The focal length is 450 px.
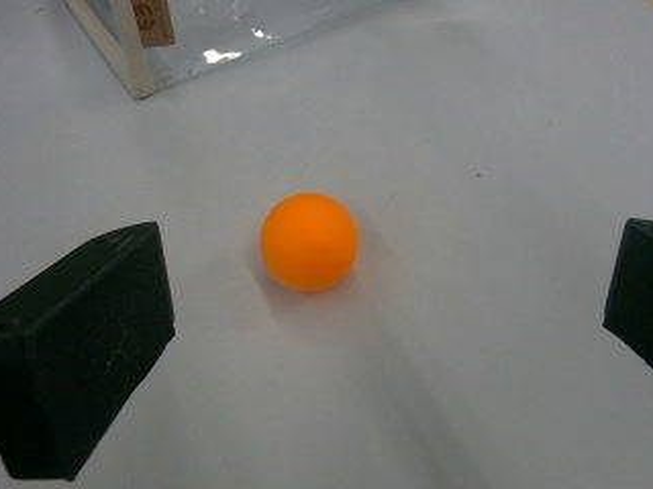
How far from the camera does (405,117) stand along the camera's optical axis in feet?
0.813

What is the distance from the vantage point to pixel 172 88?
10.45 inches

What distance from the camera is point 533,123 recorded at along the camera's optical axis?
0.243 m

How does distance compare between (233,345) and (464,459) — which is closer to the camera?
(464,459)

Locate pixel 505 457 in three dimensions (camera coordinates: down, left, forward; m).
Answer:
(0.078, -0.065, 0.157)

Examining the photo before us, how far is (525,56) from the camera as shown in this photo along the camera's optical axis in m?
0.272

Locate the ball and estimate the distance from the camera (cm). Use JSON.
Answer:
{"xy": [309, 241], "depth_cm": 17.1}

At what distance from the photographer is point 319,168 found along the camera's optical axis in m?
0.231

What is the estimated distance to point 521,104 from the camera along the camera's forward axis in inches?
9.87

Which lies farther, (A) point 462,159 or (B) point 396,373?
(A) point 462,159

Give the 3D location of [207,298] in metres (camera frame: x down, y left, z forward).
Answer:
(0.023, 0.051, 0.195)

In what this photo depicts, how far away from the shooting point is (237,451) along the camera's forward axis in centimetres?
16.3

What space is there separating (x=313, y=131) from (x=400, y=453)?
16.6cm

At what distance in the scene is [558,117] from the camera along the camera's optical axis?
245 millimetres

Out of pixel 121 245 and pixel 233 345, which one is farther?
pixel 233 345

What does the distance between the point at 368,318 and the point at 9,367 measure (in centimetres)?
14.3

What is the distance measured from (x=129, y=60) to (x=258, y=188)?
10.2 centimetres

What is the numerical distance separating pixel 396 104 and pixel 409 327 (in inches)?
5.28
